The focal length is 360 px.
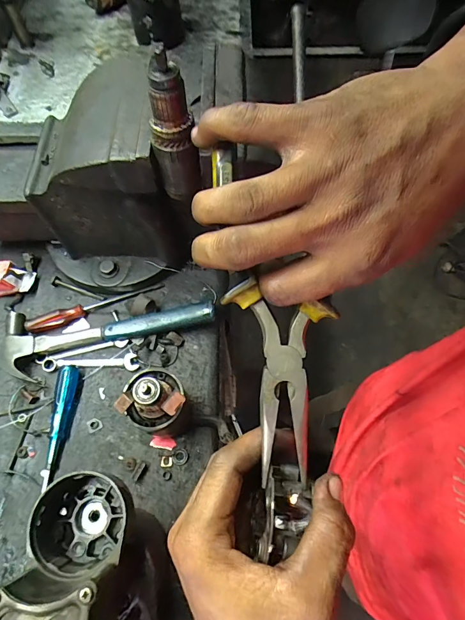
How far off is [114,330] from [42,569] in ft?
1.075

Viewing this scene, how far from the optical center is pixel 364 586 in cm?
47.0

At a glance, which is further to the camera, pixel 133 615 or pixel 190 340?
pixel 190 340

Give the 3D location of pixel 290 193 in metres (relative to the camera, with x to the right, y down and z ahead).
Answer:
(0.026, -0.051, 0.159)

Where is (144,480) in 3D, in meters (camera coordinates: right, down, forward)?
(-0.123, 0.240, 0.504)

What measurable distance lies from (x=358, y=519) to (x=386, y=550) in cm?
5.7

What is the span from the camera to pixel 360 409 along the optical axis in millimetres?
555

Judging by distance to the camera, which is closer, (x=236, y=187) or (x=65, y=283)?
(x=236, y=187)

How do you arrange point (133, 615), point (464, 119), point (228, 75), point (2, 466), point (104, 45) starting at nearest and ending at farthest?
1. point (464, 119)
2. point (133, 615)
3. point (228, 75)
4. point (2, 466)
5. point (104, 45)

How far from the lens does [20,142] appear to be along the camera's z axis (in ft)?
2.551

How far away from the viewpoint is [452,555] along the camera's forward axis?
0.290 metres

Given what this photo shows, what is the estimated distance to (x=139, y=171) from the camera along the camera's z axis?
1.306 ft

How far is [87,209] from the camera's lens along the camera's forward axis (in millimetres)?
501

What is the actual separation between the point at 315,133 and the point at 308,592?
21.0cm

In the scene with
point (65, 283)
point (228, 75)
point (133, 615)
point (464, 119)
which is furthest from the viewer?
point (65, 283)

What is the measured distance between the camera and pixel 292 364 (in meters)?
0.200

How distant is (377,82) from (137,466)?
0.510 m

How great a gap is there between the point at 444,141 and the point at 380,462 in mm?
335

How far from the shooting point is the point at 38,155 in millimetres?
491

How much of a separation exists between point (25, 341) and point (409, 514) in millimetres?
554

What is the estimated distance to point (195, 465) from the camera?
0.513 m

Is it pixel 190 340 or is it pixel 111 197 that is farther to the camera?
pixel 190 340

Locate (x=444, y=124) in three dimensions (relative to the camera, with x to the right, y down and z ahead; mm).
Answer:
(94, -82, 159)
